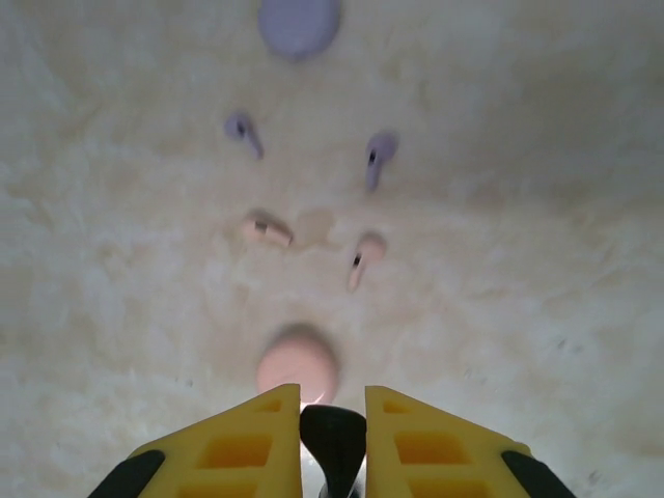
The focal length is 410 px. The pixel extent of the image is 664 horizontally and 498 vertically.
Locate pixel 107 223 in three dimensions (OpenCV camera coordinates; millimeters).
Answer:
(-159, -21, 287)

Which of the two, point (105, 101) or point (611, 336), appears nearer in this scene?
point (611, 336)

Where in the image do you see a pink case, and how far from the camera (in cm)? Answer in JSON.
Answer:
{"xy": [297, 363], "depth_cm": 23.3}

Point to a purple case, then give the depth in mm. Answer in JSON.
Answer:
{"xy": [299, 23], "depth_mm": 240}

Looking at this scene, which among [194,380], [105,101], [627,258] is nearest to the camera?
[627,258]

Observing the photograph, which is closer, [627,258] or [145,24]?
[627,258]

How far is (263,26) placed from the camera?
0.246 meters

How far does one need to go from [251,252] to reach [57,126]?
18.3 cm

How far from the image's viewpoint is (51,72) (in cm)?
30.3

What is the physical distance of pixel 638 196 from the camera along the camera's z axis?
0.706 feet

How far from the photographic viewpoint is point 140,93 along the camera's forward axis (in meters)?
0.285

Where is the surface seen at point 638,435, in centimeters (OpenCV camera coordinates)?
(16.0, 9.5, 21.1)

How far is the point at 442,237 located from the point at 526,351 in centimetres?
7.8

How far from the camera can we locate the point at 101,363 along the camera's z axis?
28.4 cm

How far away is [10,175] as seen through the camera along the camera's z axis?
1.010 feet

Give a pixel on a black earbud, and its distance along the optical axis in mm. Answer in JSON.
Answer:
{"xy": [333, 438], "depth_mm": 92}

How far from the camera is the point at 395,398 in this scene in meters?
0.083

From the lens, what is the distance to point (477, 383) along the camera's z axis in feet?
0.753

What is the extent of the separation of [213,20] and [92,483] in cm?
33.1

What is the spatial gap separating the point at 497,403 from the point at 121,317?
0.813 feet
